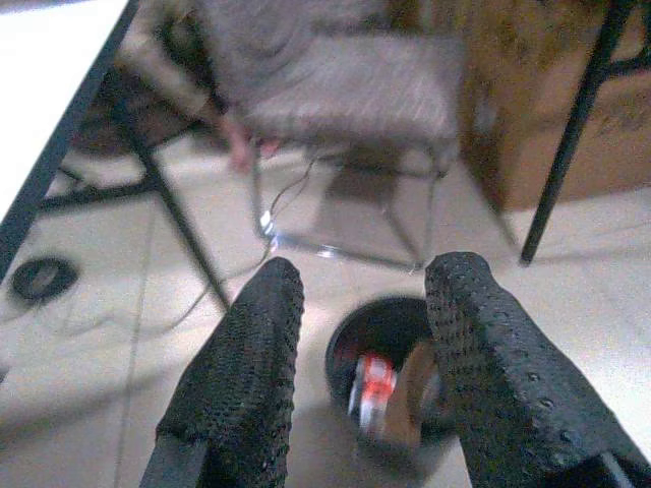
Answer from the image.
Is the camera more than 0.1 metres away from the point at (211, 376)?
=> No.
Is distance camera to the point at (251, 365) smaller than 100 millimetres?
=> Yes.
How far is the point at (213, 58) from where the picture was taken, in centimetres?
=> 77.6 centimetres or so.
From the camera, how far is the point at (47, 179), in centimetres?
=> 28.0 centimetres or so.
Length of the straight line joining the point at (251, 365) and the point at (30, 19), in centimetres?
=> Approximately 56.1 centimetres.
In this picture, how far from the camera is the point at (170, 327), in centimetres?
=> Looks like 99.4 centimetres.
